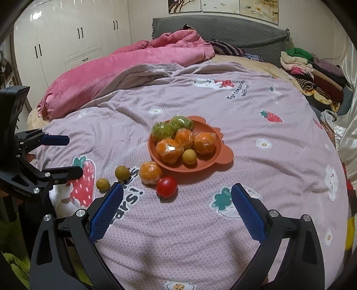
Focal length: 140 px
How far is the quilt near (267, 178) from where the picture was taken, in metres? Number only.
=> 0.191
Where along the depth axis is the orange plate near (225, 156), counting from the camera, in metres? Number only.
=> 0.211
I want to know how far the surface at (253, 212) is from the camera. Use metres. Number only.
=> 0.071
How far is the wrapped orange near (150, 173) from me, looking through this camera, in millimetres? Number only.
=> 202
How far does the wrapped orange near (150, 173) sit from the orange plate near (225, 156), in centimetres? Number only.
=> 12.0
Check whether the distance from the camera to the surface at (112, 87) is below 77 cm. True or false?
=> true
